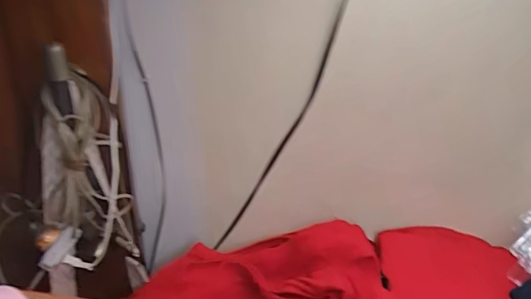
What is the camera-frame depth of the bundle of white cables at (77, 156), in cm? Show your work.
Edges: (61, 46), (92, 269)
Real size across the line of sight ≈ 32.2 cm
Apparent size = √((92 − 61)² + (269 − 46)²) = 225 px
Focal length ≈ 470 px
Distance = focal length × real size / apparent size = 470 × 32.2 / 225 = 67.3 cm
